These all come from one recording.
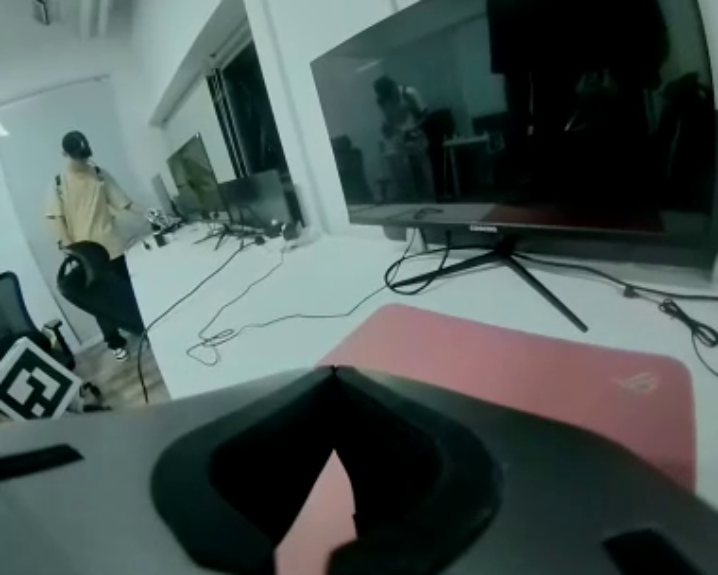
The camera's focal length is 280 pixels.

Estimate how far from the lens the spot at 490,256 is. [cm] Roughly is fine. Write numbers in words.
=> Fifty-two centimetres
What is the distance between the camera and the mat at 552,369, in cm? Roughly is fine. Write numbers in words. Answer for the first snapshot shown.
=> Thirty-one centimetres
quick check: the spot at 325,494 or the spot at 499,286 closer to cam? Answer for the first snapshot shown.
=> The spot at 325,494
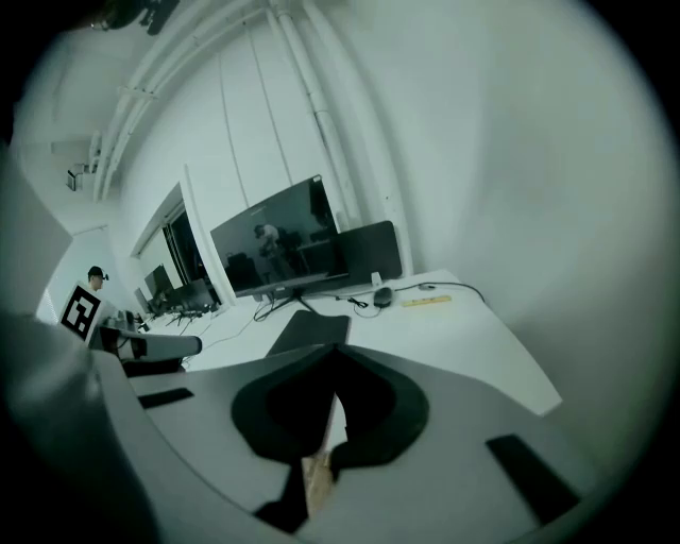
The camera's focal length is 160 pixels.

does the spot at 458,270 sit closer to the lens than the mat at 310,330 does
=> Nope
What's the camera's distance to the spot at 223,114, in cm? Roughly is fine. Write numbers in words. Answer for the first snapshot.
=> One hundred forty-four centimetres
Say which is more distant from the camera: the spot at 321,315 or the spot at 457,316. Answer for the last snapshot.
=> The spot at 321,315
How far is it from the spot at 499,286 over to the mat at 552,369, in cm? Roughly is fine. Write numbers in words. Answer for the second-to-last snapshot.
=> Nineteen centimetres
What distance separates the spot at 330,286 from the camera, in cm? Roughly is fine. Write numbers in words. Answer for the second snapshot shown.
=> Seventy-four centimetres
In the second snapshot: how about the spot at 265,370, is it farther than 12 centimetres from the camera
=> Nope
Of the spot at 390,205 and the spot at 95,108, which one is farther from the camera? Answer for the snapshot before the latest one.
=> The spot at 95,108
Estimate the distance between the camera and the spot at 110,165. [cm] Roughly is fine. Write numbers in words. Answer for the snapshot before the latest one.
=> One hundred ninety-three centimetres
